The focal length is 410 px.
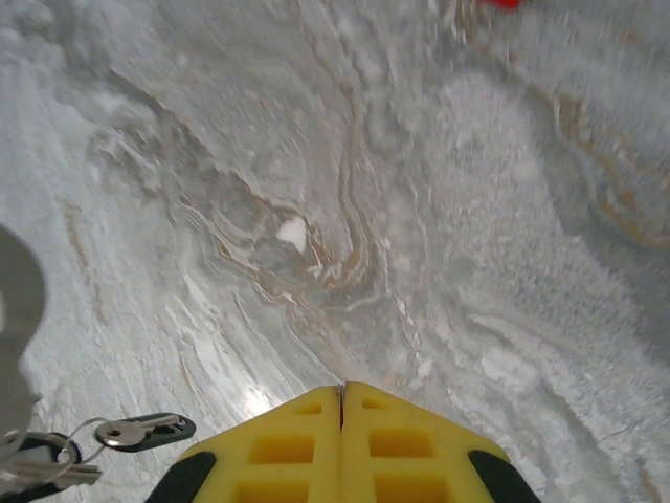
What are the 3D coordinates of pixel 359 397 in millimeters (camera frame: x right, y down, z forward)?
(5, 30, 84)

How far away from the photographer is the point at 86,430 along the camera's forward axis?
0.928ft

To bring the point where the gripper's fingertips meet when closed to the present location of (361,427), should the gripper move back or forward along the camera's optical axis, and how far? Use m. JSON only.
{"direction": "back", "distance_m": 0.022}

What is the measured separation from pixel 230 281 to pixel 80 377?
5.81 inches

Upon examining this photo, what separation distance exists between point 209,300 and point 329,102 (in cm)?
14.3

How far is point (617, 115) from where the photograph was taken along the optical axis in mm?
181

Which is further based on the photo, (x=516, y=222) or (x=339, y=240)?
(x=339, y=240)

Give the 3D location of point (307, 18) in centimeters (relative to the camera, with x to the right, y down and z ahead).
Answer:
(-1.9, -15.4, 26.8)

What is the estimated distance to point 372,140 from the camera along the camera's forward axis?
0.757 feet

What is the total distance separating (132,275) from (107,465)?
128mm

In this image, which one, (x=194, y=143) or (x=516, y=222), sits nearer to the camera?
(x=516, y=222)

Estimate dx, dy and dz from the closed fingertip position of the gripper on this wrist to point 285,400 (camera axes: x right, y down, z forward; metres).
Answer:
(-0.029, 0.046, 0.130)

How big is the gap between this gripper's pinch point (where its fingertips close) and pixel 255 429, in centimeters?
2.7

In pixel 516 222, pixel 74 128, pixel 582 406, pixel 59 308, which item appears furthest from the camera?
pixel 74 128

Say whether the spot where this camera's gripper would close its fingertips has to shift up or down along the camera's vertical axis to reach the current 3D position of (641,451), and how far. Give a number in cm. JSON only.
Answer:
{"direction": "down", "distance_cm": 4.2}

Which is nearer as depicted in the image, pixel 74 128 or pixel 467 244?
pixel 467 244

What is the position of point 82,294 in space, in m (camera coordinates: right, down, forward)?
(-0.195, 0.033, 0.311)

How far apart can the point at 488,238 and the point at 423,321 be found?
5.1 cm

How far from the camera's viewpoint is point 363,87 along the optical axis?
240mm

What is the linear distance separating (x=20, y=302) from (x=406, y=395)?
0.524ft

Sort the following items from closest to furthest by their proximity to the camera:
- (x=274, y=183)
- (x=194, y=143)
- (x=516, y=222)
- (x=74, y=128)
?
(x=516, y=222), (x=274, y=183), (x=194, y=143), (x=74, y=128)

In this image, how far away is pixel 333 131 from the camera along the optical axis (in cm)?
24.3

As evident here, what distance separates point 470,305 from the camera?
19.3 centimetres

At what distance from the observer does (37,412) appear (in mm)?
308

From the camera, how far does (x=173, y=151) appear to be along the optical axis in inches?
11.73

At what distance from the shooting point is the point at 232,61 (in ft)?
0.949

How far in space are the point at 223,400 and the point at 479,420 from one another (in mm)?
144
